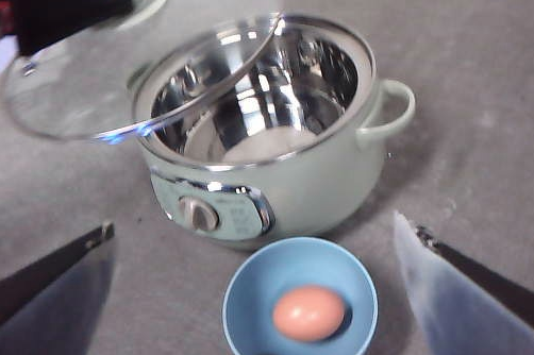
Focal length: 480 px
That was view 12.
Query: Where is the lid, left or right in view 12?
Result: left
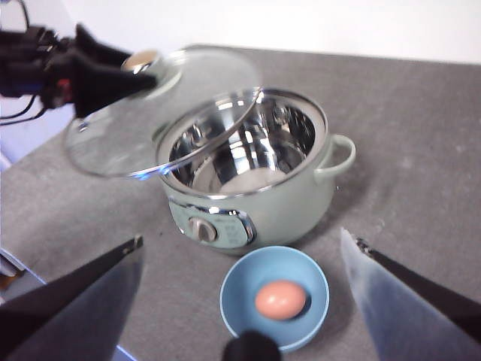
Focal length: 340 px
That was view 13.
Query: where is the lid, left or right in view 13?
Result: left
